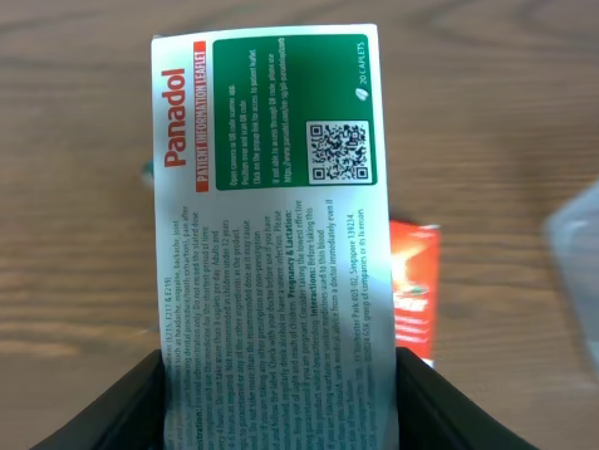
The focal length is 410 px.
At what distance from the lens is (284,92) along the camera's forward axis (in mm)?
86

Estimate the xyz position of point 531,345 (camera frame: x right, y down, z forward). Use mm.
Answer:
(140, 73, 254)

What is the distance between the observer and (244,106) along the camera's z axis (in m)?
0.086

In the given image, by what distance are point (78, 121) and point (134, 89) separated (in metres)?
0.049

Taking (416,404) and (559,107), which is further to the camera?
(559,107)

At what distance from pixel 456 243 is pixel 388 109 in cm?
11.4

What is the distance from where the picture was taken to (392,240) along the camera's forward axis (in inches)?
9.72

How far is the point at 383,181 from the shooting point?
3.37 inches

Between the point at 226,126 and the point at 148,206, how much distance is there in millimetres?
206

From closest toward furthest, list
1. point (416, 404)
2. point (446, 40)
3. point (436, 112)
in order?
point (416, 404) < point (436, 112) < point (446, 40)

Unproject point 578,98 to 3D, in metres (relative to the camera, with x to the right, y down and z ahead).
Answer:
(0.218, -0.099, 0.333)

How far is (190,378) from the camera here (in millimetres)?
82

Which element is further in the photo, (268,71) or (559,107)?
(559,107)

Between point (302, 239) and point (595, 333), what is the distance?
260 mm

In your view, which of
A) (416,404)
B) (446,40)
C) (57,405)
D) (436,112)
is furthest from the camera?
(446,40)

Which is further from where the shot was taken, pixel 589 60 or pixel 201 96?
pixel 589 60

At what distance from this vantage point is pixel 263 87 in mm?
87

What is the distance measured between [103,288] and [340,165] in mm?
217

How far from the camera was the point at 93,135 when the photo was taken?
0.293m

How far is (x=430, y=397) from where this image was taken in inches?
2.88

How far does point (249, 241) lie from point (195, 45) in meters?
0.044

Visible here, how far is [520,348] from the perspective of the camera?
253 millimetres

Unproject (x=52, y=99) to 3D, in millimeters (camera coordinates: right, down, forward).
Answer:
(-192, -97, 303)
